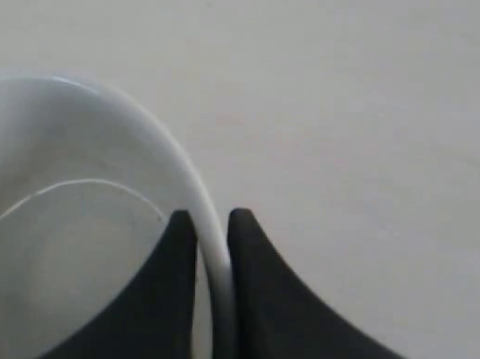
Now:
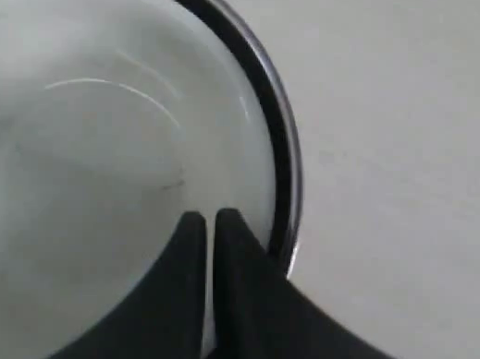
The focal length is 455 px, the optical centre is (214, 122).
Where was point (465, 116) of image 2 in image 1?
[403, 248]
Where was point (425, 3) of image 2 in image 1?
[345, 155]
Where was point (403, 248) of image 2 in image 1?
out of view
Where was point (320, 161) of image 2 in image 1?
hidden
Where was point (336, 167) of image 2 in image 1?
hidden
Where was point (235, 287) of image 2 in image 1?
on the gripper
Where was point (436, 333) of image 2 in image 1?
out of view
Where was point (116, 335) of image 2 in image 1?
on the gripper
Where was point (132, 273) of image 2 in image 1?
out of view
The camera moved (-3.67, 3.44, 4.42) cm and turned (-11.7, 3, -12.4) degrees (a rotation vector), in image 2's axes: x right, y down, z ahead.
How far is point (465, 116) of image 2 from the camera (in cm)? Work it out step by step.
Match in image 1: (403, 248)
Lens distortion: small
Without the rotation = (403, 248) rotated by (11.7, -3, 12.4) degrees = (349, 184)
Parallax in x = 349 - 465 = -116 px
Pixels from centre = 349 - 214 = 135 px
Depth = (focal length * move right - pixels from centre * move ahead) / parallax = (455 * (-3.67) - 135 * 4.42) / (-116) = (-1669.85 - 596.7) / (-116) = -2266.55 / (-116) = 19.5 cm
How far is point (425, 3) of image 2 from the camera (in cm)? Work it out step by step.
Match in image 1: (345, 155)
Lens distortion: small
Without the rotation = (345, 155) rotated by (11.7, -3, 12.4) degrees = (320, 87)
Parallax in x = 320 - 425 = -105 px
Pixels from centre = 320 - 214 = 106 px
Depth = (focal length * move right - pixels from centre * move ahead) / parallax = (455 * (-3.67) - 106 * 4.42) / (-105) = (-1669.85 - 468.52) / (-105) = -2138.37 / (-105) = 20.4 cm
